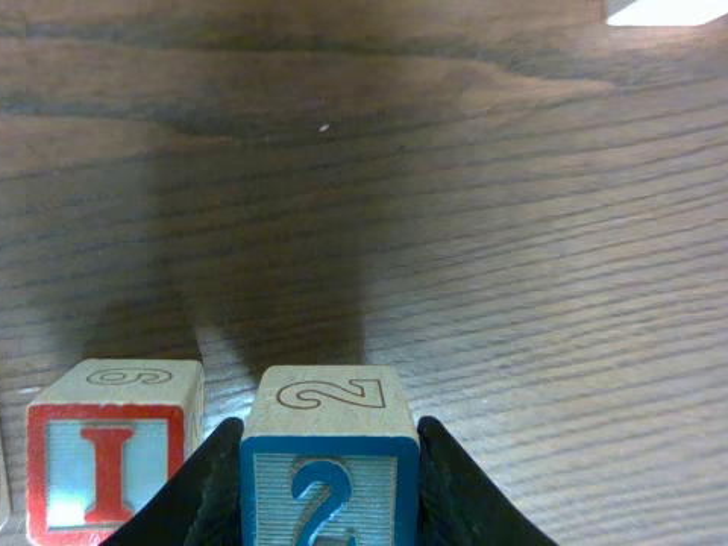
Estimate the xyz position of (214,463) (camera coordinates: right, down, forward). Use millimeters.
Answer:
(-23, 30, 75)

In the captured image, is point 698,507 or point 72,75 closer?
point 72,75

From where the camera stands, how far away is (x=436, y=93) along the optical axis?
127 millimetres

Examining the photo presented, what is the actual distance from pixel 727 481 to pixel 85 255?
0.637 ft

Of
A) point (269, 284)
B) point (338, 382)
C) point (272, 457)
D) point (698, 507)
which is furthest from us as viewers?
point (698, 507)

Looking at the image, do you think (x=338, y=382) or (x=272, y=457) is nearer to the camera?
(x=272, y=457)

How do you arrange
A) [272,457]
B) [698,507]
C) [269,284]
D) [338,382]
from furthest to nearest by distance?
[698,507], [269,284], [338,382], [272,457]

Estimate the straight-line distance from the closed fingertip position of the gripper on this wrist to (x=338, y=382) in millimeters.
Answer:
14

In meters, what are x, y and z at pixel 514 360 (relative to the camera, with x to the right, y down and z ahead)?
(0.041, 0.024, 0.139)

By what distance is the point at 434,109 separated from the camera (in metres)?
0.13

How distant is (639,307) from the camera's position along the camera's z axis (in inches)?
5.74

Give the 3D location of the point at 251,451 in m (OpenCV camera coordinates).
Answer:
(-0.017, 0.027, 0.074)

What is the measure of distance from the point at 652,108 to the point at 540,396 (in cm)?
8.5

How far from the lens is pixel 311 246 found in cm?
12.4

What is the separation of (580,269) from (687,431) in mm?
62

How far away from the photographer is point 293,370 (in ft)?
0.33

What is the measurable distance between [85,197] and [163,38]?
0.04 m

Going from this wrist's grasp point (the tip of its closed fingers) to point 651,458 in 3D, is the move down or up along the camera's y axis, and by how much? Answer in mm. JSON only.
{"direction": "down", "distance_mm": 21}

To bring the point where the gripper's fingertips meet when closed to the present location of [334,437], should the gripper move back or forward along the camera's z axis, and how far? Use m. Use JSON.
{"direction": "back", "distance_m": 0.020}

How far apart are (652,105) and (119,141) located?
14.0 cm

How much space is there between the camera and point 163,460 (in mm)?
93

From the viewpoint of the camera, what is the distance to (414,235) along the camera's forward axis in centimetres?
13.0

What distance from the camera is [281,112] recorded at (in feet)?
0.39

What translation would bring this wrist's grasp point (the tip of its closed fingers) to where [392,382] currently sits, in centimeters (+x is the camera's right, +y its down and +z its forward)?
(1.5, -1.3, 0.2)

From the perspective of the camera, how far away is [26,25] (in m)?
0.10

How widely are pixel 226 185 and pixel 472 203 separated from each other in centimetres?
6.3
